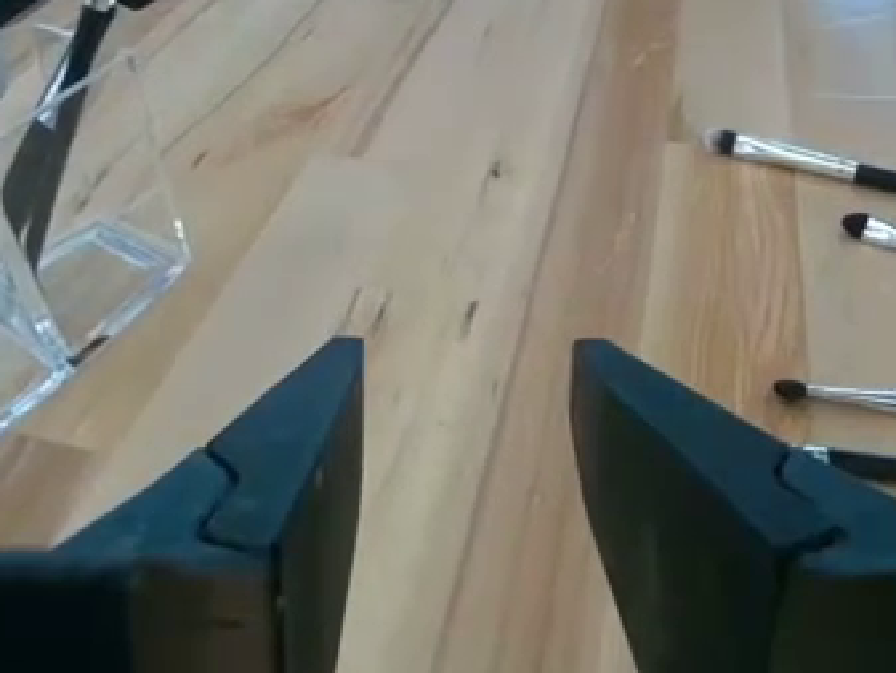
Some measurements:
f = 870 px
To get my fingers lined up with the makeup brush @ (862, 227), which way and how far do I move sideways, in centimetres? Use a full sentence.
Measured sideways from the fingers, the position of the makeup brush @ (862, 227) is 13.5cm right.

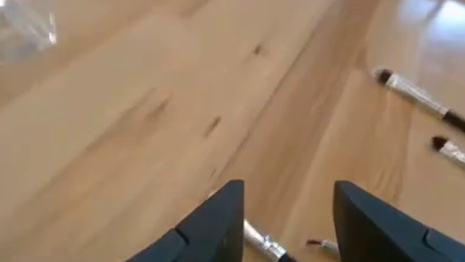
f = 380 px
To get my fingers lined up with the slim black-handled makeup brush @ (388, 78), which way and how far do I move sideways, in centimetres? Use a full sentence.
Measured sideways from the fingers, the position of the slim black-handled makeup brush @ (388, 78) is 7.5cm right.

